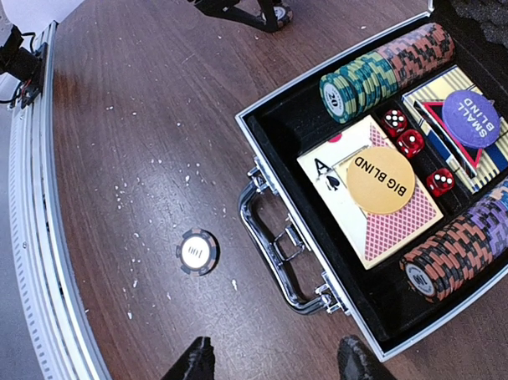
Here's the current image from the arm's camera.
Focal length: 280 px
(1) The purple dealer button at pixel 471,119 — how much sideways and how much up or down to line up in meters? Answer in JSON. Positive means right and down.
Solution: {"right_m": 0.137, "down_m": -0.074}
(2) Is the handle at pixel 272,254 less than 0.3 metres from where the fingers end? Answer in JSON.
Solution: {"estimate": true}
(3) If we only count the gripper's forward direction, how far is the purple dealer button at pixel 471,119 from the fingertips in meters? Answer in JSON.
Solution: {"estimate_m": 0.106}
